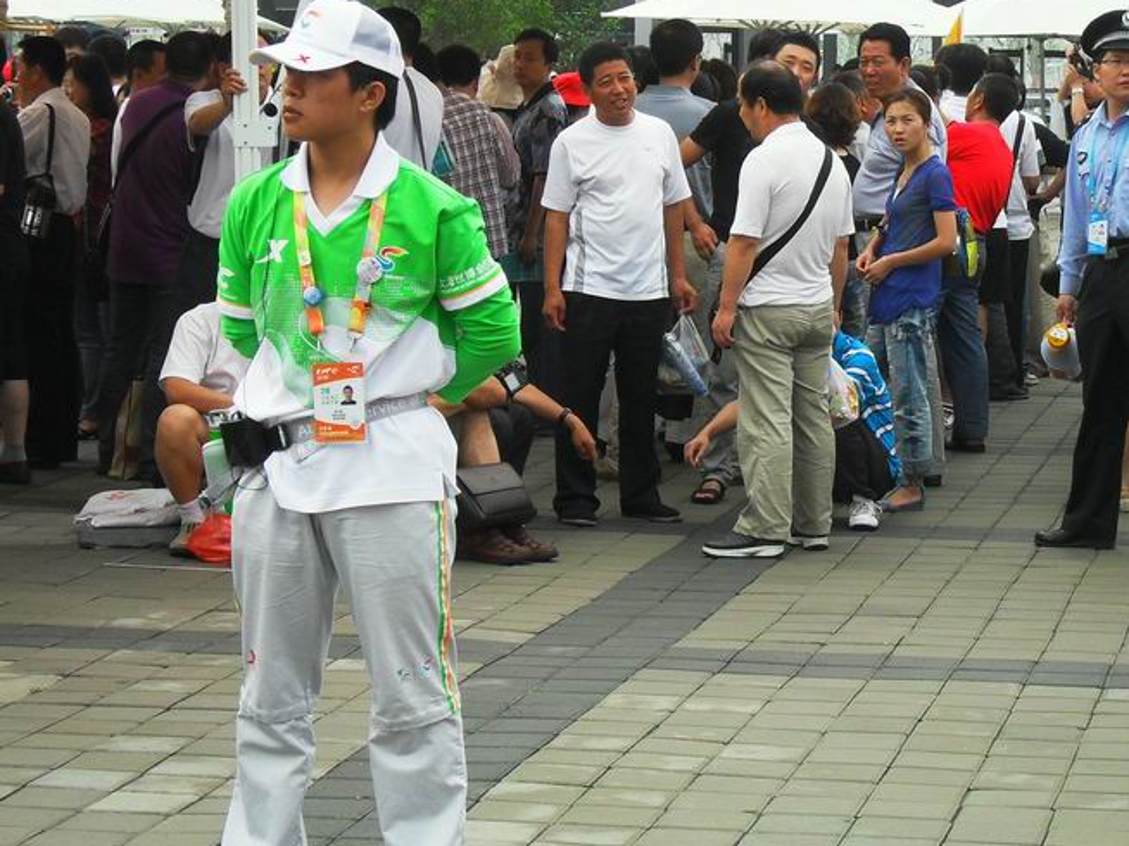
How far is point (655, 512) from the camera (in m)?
13.00
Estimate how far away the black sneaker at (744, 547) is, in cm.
1221.6
